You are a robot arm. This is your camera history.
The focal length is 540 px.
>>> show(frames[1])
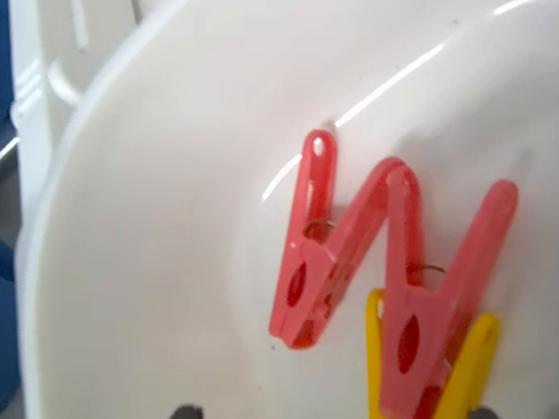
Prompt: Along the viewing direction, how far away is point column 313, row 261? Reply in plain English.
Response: I'd estimate 5.9 in.

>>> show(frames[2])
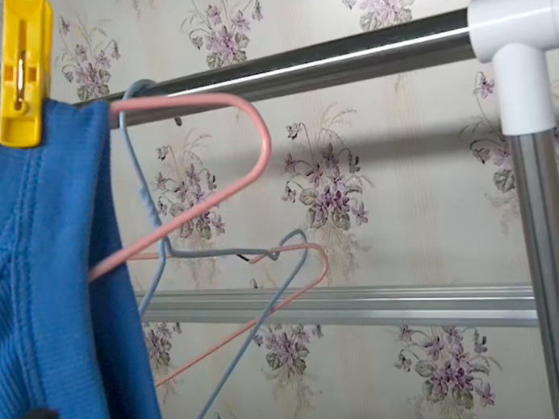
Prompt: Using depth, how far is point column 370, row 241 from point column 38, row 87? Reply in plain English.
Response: approx 19.7 in

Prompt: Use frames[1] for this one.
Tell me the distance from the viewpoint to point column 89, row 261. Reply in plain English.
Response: Somewhere near 5.6 in.

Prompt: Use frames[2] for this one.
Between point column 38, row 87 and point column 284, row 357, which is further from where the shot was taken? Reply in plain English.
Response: Point column 284, row 357 lies farther out.

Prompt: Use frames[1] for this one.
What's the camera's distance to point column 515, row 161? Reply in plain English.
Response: Close to 5.1 in.

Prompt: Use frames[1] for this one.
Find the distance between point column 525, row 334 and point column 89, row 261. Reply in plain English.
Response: They're about 4.1 in apart.

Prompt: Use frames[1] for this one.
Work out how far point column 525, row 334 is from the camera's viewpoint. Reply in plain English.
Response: Looks like 4.9 in.

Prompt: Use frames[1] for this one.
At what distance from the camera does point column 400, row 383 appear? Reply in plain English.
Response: Roughly 5.0 in from the viewpoint.

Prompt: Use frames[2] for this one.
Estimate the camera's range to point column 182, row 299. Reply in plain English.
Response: 30.2 in or so.

